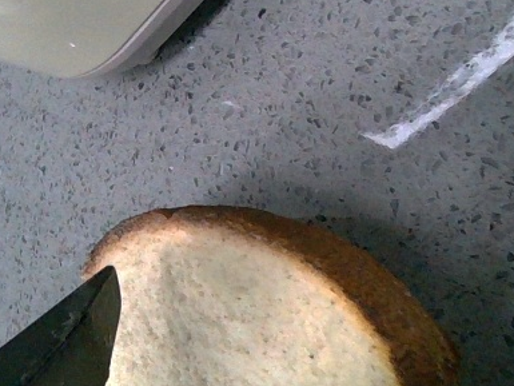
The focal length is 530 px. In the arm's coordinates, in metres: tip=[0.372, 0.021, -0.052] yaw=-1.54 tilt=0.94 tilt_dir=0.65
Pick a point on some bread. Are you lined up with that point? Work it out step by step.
Bread: pixel (255, 354)
Where the gripper would land if it went straight down: (325, 280)
Offset right in the picture ≈ -0.011 m
Offset up in the picture ≈ -0.014 m
Picture right, in the arm's axes = (cos(yaw), sin(yaw)) = (cos(-1.54), sin(-1.54)) = (0.031, -1.000)
Picture up, in the arm's axes = (-sin(yaw), cos(yaw)) = (1.000, 0.031)
Move = offset right × picture right + offset up × picture up = -0.011 × (0.031, -1.000) + (-0.014) × (1.000, 0.031) = (-0.014, 0.011) m
Target = tip + move = (0.372, 0.021) + (-0.014, 0.011) = (0.358, 0.032) m
Distance to move = √((-0.014)² + 0.011²) = 0.018 m
Lined up (within 0.02 m)? 0.018 < 0.02, so yes
